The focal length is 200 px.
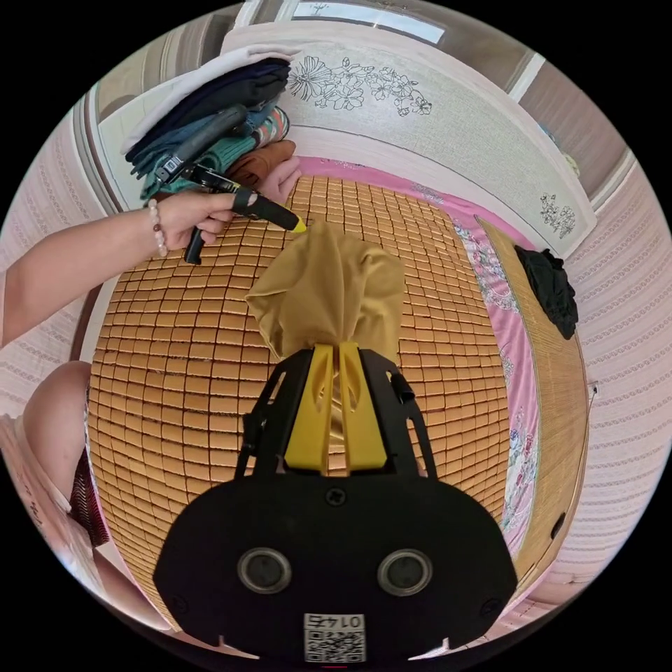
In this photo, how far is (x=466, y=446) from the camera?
0.881 feet

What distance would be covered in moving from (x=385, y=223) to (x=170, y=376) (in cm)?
49.7

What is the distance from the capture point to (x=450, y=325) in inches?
13.25

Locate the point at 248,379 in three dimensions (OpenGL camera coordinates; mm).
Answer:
(-115, -48, -238)

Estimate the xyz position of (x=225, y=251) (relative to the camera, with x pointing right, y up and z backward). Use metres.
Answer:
(-0.193, 0.158, -0.287)

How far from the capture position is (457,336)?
33.3cm

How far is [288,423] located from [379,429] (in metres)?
0.035

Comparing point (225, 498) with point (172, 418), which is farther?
point (172, 418)

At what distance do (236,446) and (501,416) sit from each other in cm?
47.5

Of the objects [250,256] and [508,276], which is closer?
[250,256]

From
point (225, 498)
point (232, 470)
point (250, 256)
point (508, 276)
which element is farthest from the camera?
point (508, 276)

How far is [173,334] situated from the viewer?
0.752ft

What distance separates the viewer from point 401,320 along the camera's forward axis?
0.313 meters

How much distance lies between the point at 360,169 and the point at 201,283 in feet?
1.848

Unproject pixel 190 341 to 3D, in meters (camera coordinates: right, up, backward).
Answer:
(-0.208, 0.001, -0.234)

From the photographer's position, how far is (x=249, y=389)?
0.767 ft

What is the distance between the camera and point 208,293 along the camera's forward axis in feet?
0.847

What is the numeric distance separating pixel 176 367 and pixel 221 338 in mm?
79

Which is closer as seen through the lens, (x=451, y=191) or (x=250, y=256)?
(x=250, y=256)

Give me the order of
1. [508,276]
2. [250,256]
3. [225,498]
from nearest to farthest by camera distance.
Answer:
[225,498] → [250,256] → [508,276]

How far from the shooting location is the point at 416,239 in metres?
0.397

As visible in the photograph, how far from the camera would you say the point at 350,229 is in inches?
14.11
